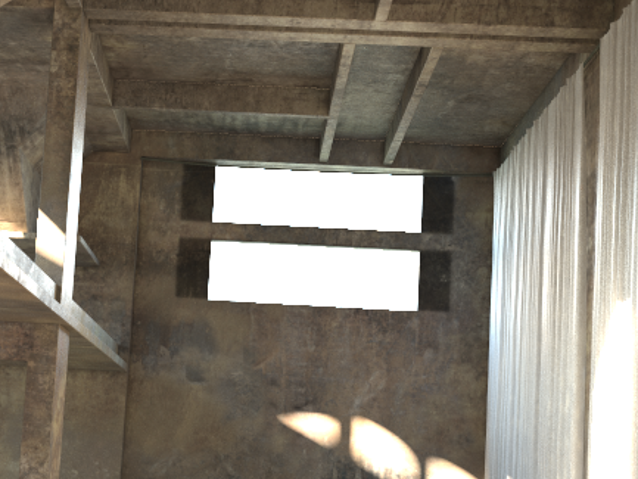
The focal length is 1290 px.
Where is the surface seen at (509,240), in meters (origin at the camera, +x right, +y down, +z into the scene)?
(3.81, 0.06, 26.90)

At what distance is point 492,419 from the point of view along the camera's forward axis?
2717 cm

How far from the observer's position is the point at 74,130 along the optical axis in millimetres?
19978

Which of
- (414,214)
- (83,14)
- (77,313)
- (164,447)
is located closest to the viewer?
(83,14)

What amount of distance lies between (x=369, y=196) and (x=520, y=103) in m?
32.5

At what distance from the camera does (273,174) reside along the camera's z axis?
59.0 m

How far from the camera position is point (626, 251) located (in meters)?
18.3

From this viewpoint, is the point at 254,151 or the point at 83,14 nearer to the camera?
the point at 83,14

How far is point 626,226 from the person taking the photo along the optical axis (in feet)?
60.3

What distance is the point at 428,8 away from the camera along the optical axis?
2051cm

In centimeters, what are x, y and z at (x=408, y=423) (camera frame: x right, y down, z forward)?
(197, 408, 2879)

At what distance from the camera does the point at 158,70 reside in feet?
81.9

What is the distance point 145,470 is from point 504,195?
979 cm

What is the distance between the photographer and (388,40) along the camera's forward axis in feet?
69.9

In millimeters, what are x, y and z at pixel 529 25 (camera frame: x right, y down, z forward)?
(3169, -3232, 20538)

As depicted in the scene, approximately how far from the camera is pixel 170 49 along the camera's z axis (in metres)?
23.8

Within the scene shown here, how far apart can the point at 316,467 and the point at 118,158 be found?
824 cm

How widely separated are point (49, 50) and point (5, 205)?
492cm

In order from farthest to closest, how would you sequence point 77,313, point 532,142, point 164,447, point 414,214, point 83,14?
point 414,214 → point 164,447 → point 532,142 → point 77,313 → point 83,14

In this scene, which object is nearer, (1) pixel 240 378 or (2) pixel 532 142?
(2) pixel 532 142

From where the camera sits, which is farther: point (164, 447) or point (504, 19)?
point (164, 447)

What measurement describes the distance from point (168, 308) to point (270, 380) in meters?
2.81

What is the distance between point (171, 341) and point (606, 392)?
40.9ft
